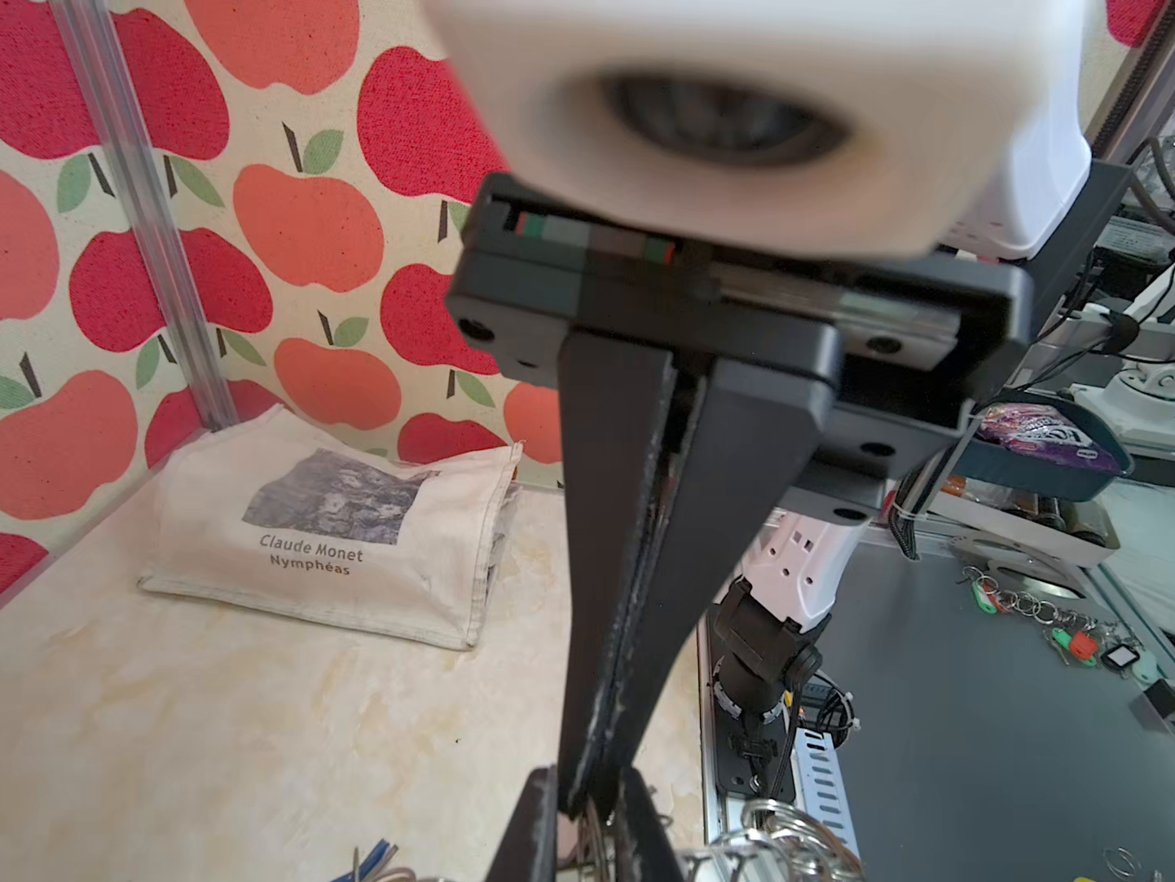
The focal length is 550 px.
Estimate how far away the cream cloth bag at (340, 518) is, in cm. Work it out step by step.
Physical span ≈ 35.6 cm
Edge pixels: (160, 484), (498, 549)
Span in pixels = sqrt((498 - 160)^2 + (549 - 484)^2) = 344 px
Distance from the camera = focal length * physical span / span in pixels = 550 * 35.6 / 344 = 56.9 cm
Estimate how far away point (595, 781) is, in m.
0.10
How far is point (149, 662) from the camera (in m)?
0.52
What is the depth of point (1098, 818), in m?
0.51
